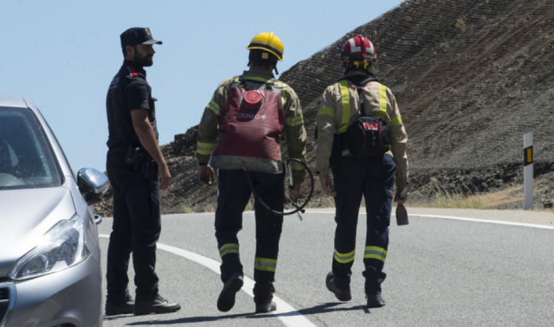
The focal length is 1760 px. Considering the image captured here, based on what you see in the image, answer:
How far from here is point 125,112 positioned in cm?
1315

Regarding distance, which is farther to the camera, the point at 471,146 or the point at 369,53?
the point at 471,146

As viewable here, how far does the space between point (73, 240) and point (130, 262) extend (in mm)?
11474

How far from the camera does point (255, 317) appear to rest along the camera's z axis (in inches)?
509

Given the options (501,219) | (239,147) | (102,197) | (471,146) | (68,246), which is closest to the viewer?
(68,246)

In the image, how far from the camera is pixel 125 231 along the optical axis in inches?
535

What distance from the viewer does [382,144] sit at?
44.3ft

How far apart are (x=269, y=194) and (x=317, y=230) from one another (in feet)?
43.0

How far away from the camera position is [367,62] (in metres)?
14.0

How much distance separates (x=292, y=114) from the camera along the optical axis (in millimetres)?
13281

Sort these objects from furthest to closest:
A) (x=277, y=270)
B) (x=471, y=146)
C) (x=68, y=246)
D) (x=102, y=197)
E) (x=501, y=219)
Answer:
(x=471, y=146) → (x=501, y=219) → (x=277, y=270) → (x=102, y=197) → (x=68, y=246)

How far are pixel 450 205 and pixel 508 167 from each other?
20.0 meters

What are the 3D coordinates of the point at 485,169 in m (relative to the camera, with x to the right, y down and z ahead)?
(6.97, 0.21, 58.94)

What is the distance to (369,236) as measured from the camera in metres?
13.7

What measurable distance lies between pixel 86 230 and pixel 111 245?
4.76 meters

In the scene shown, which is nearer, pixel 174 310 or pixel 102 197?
pixel 102 197

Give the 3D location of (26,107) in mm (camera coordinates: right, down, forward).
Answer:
(-1523, -340, 10703)

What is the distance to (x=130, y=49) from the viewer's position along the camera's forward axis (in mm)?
13266

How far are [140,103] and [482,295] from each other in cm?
343

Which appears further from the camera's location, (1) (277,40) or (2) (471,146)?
(2) (471,146)

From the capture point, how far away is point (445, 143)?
7112 cm

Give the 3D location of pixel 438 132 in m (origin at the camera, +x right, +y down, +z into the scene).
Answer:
(6.82, -1.30, 74.37)

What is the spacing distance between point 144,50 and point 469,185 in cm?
4568
